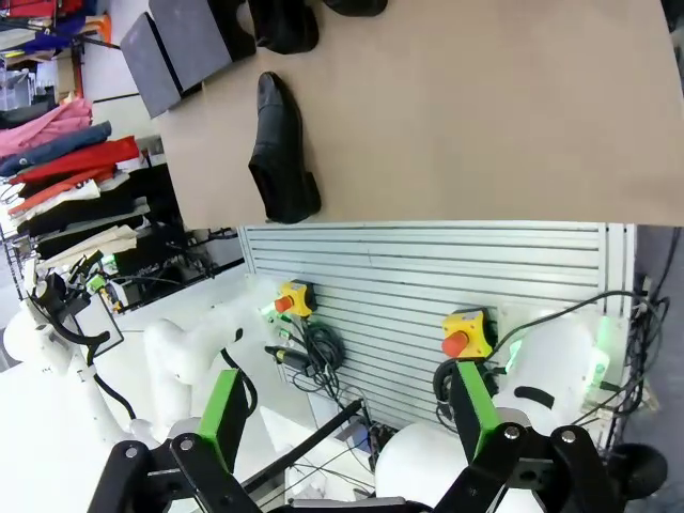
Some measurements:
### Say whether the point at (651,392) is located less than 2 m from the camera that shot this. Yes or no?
Yes.

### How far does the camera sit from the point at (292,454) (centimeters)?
Around 69.6 cm.

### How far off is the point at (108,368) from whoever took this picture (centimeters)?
Around 104.2 cm.

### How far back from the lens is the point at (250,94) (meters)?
Around 0.715 m.

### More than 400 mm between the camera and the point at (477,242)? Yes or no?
Yes.

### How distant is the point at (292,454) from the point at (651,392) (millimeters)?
Around 1342 mm.

